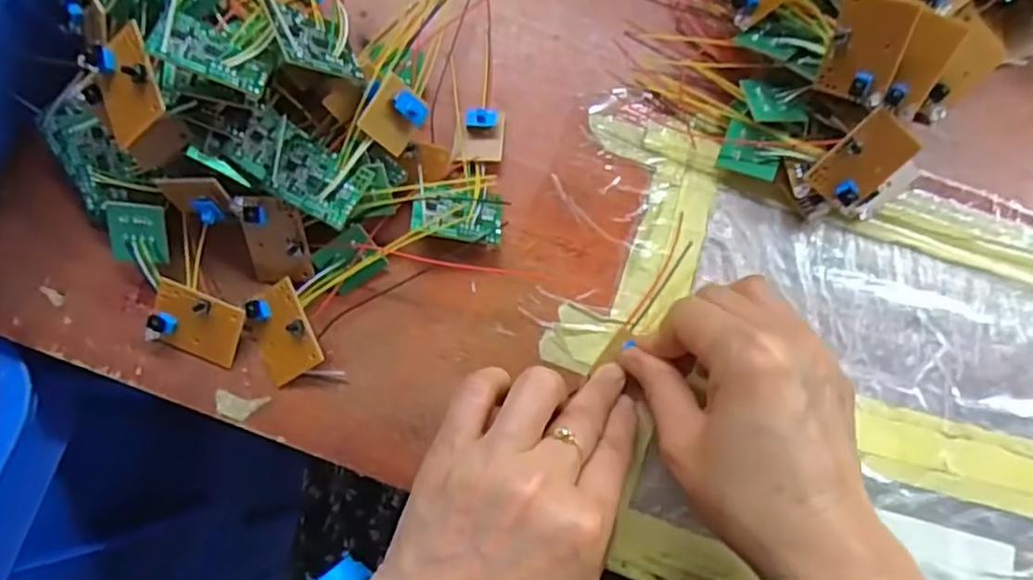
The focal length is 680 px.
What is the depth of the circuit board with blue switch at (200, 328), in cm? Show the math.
Opposite edges: (154, 306), (240, 340)
True size ≈ 4.4 cm
Apparent size = √((240 − 154)² + (340 − 306)²) = 92 px
Distance from the camera = focal length × true size ÷ apparent size = 680 × 4.4 ÷ 92 = 32.5 cm
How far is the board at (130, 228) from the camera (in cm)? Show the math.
Opposite edges: (107, 233), (166, 233)
True size ≈ 2.8 cm
Apparent size = 166 − 107 = 59 px
Distance from the camera = focal length × true size ÷ apparent size = 680 × 2.8 ÷ 59 = 32.3 cm
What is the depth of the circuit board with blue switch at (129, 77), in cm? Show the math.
Opposite edges: (132, 21), (125, 149)
True size ≈ 5.3 cm
Apparent size = √((132 − 125)² + (149 − 21)²) = 128 px
Distance from the camera = focal length × true size ÷ apparent size = 680 × 5.3 ÷ 128 = 28.2 cm
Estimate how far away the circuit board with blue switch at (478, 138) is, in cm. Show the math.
Opposite edges: (478, 107), (478, 162)
True size ≈ 2.8 cm
Apparent size = 162 − 107 = 55 px
Distance from the camera = focal length × true size ÷ apparent size = 680 × 2.8 ÷ 55 = 34.6 cm
